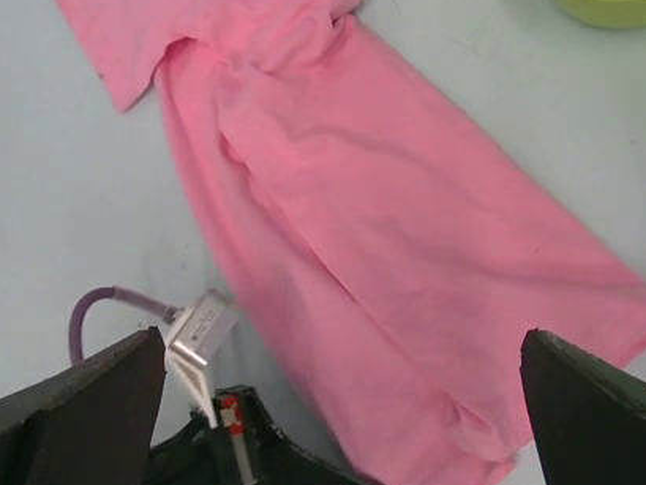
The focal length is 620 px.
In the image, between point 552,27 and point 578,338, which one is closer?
point 578,338

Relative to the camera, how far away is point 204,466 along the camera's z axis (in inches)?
13.08

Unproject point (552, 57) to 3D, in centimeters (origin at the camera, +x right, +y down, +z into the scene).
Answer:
(15.1, -12.2, 40.6)

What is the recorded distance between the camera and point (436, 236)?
1.346 feet

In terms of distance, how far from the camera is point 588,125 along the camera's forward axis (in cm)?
38.9

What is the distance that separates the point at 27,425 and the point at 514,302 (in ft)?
1.109

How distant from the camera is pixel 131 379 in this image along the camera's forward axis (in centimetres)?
12.7

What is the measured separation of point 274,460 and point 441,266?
16.2cm

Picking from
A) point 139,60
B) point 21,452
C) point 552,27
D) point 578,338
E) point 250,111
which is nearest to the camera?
point 21,452

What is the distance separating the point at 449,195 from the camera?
413mm

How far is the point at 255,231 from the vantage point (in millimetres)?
460

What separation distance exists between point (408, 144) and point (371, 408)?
0.595ft

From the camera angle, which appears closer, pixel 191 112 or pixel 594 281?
pixel 594 281

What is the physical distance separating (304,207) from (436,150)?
0.335ft

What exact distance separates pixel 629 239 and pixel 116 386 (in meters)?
0.338

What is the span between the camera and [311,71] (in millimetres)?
469

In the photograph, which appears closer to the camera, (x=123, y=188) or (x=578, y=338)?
(x=578, y=338)

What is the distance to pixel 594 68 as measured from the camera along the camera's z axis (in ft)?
1.296

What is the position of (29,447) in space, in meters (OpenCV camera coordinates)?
(-0.041, 0.029, 0.086)

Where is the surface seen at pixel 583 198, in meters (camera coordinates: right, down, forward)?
(0.163, -0.028, 0.382)

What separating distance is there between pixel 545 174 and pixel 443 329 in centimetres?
11.9

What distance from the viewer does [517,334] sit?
38.0 cm

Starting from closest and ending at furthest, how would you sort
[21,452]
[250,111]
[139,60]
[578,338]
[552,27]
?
1. [21,452]
2. [578,338]
3. [552,27]
4. [250,111]
5. [139,60]
